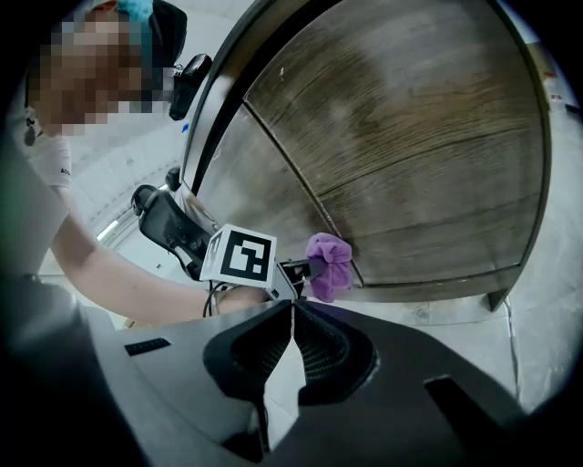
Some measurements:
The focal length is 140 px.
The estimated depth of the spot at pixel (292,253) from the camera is 35.5 cm.
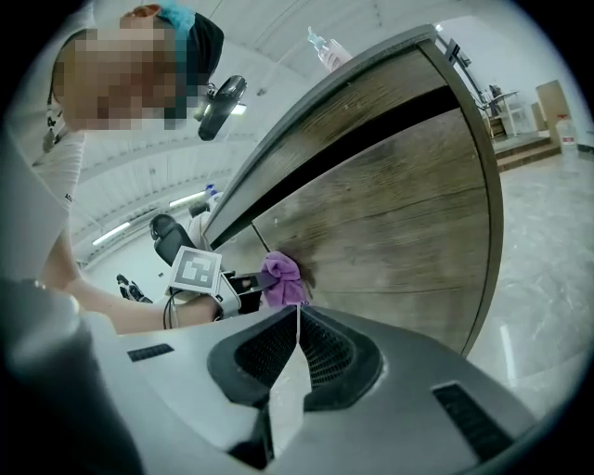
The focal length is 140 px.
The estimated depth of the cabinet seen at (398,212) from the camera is 14.0 cm.
